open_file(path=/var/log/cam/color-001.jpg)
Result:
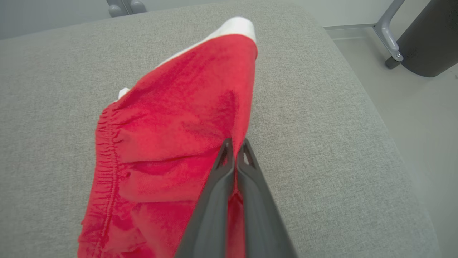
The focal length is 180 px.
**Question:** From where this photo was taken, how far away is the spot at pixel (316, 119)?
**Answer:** about 21.3 centimeters

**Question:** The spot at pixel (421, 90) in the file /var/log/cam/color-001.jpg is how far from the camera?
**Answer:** about 64.0 centimeters

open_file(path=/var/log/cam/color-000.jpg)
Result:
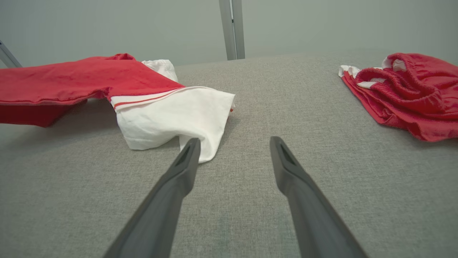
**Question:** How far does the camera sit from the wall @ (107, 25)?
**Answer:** about 65.2 centimeters

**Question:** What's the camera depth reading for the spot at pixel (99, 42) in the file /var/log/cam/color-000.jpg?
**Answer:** about 69.4 centimeters

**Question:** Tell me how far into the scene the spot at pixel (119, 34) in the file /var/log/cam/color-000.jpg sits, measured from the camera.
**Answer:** about 67.5 centimeters

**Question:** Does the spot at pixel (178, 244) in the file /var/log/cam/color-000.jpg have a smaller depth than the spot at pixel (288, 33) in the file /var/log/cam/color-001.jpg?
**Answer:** yes

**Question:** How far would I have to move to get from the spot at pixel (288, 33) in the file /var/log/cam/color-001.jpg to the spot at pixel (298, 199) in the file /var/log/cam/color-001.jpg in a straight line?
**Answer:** about 25.1 centimeters

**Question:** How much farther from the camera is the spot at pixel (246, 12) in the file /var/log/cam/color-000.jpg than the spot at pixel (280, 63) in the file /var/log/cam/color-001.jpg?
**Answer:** 37.0 centimeters

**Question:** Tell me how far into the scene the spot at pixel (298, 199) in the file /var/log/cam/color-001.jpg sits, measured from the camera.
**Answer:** about 17.3 centimeters

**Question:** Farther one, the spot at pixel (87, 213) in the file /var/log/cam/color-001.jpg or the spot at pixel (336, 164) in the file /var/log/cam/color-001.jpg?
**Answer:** the spot at pixel (336, 164) in the file /var/log/cam/color-001.jpg

